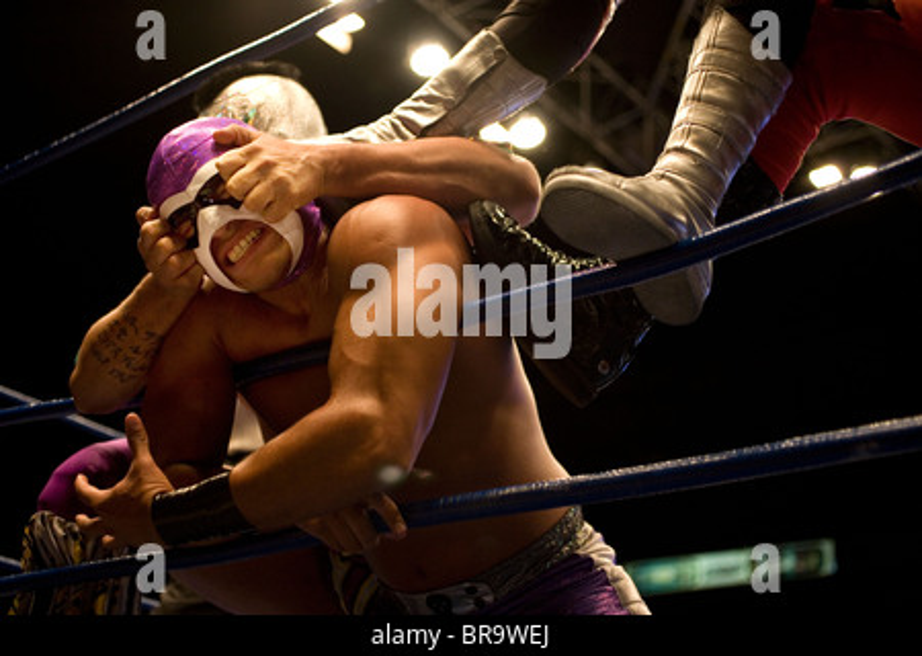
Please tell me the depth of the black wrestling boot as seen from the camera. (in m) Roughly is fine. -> The camera is separated from the black wrestling boot by 1.7 m.
